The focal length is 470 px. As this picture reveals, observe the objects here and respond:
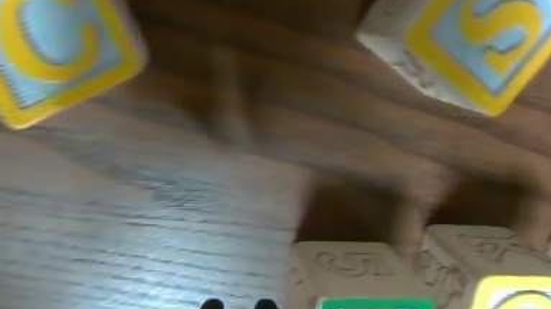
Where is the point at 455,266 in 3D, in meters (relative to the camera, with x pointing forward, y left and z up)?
(0.130, -0.048, -0.030)

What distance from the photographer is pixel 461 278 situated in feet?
0.41

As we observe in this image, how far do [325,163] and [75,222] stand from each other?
0.07 m

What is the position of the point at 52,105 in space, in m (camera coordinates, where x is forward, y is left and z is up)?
(0.088, 0.044, 0.010)

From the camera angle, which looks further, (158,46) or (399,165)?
(399,165)

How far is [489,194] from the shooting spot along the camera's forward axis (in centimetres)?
14.8

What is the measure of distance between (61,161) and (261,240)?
0.06 meters

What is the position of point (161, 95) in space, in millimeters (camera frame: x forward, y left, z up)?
(121, 30, 16)

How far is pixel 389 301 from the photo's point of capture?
0.12 meters

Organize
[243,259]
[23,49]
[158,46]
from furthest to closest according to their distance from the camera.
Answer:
[243,259]
[158,46]
[23,49]

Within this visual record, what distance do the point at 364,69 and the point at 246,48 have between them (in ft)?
0.11

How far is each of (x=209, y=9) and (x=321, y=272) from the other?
7.4cm

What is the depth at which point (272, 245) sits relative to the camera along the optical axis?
0.458 ft

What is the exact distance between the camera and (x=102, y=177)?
0.12 metres

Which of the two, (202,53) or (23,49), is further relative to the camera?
(202,53)

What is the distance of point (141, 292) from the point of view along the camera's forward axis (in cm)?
13.6

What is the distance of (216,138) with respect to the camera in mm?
127

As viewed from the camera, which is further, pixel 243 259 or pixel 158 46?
pixel 243 259

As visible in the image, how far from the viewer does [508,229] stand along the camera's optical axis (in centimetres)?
15.0

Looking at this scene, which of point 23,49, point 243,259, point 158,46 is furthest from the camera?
point 243,259

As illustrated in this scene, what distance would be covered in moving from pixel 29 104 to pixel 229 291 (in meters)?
0.08

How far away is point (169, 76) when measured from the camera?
120mm

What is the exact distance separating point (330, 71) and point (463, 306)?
0.07 metres
